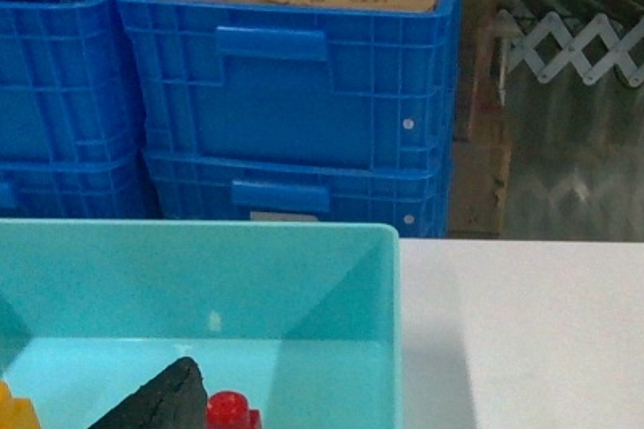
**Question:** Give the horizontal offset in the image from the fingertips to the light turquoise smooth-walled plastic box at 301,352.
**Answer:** left by 9.1 centimetres

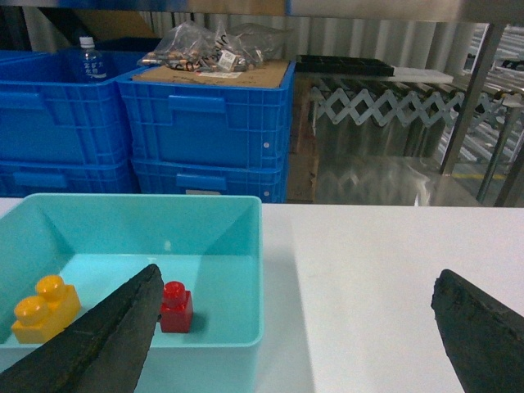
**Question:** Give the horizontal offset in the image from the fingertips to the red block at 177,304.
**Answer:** left by 10.5 centimetres

